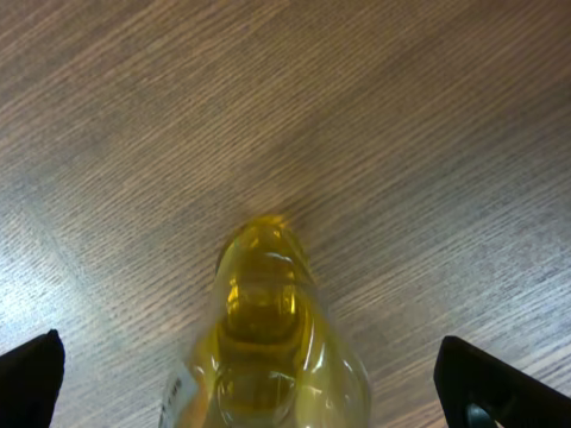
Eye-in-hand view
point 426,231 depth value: 20.0 cm
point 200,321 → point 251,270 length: 4.2 cm
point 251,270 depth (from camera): 18.6 cm
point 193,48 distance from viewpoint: 18.0 cm
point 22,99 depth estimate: 17.7 cm
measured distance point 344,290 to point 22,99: 18.7 cm
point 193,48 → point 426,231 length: 14.5 cm
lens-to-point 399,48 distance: 18.7 cm
